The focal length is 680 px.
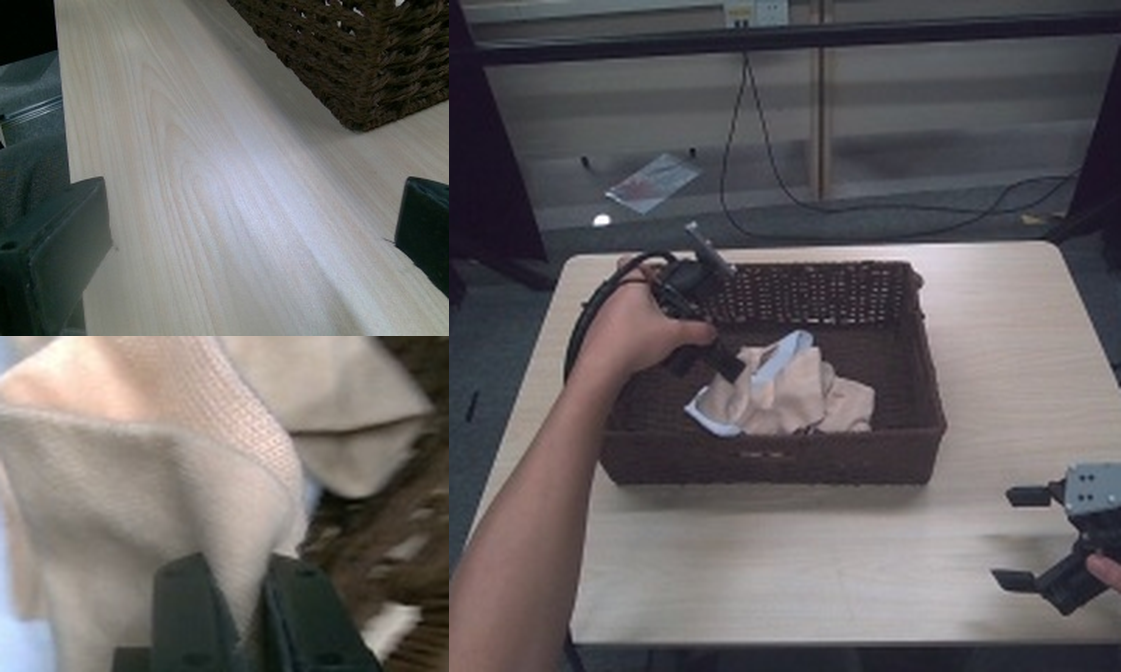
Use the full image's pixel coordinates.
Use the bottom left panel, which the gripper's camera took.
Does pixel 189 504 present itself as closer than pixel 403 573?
Yes

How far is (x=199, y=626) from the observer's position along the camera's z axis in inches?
3.43

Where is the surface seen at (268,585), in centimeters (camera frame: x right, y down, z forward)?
(0.7, 1.3, 10.6)

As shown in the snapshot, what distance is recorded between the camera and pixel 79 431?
118 millimetres

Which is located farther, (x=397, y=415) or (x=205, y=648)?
(x=397, y=415)

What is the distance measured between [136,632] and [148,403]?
1.84 inches

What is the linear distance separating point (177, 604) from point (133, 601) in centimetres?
4.6

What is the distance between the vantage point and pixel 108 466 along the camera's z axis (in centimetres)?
12.2

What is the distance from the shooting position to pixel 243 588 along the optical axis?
0.367ft

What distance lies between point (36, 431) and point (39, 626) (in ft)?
0.366

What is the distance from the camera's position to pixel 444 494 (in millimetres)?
237

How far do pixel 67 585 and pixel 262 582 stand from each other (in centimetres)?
4.8

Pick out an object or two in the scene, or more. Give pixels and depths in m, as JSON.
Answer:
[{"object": "peach cloth", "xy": [148, 459], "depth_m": 0.119}]

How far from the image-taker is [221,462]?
0.374ft

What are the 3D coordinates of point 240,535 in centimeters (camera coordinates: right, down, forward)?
(0.2, 0.5, 11.3)

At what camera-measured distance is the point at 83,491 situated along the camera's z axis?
126 mm

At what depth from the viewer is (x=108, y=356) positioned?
130mm

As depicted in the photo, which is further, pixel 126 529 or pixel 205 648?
pixel 126 529
